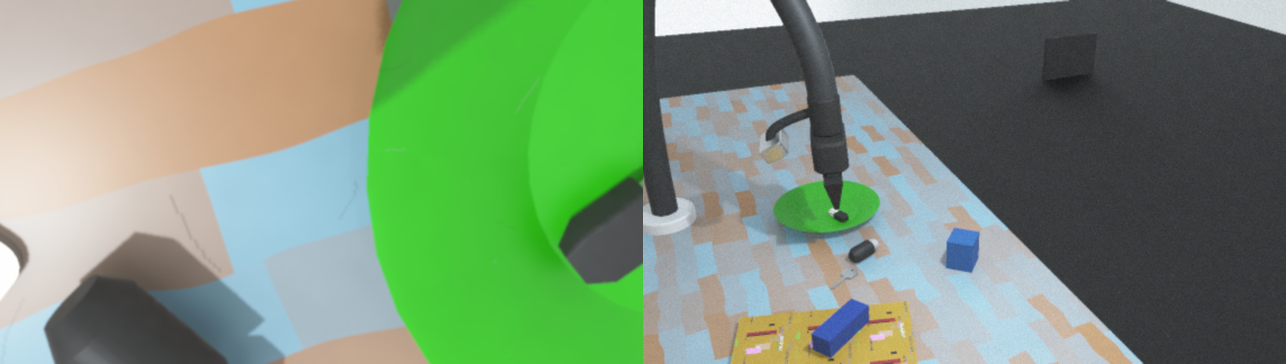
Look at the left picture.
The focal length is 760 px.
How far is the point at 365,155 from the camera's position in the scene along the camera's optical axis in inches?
7.00

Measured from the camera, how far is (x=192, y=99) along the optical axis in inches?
6.80

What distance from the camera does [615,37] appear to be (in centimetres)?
16.4

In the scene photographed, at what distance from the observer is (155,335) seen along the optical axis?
17.3 centimetres

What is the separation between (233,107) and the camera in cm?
17.3

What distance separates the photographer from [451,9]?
0.149 metres

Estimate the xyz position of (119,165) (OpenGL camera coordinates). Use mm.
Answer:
(-45, 4, -178)

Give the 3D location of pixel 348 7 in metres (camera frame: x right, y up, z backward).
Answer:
(0.006, 0.037, -0.165)

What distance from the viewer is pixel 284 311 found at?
0.193 metres

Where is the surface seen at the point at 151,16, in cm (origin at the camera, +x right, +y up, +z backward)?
(-3.5, 3.4, -16.6)

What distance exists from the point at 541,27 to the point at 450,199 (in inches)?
1.64

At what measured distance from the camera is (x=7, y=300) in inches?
7.52

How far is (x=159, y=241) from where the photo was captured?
0.609ft
